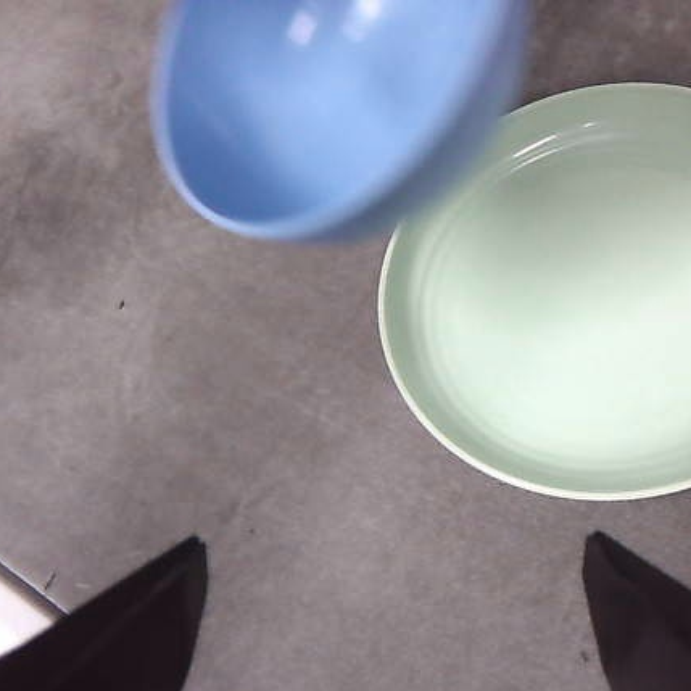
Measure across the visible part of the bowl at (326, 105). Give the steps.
True size ≈ 13.8 cm
Edges: (152, 121), (493, 121)
Apparent size = 493 - 152 = 341 px
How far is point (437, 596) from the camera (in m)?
0.313
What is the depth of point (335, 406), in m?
0.360
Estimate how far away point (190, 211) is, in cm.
43.3
